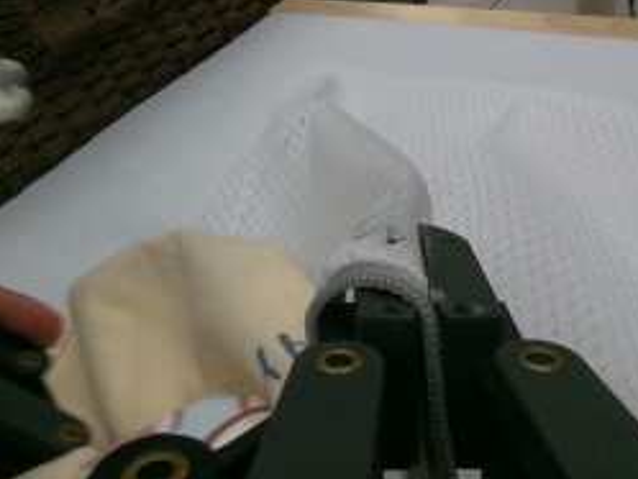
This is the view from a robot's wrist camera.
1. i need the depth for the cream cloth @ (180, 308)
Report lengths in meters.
The cream cloth @ (180, 308) has a depth from the camera of 0.210 m.
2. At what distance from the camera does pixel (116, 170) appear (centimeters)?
In camera coordinates, pixel (116, 170) has a depth of 33.7 cm.
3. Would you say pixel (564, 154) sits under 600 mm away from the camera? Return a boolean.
true
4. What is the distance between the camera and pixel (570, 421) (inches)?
Pixel (570, 421) appears at a camera distance of 2.2 in.
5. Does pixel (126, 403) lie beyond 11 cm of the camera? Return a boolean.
true
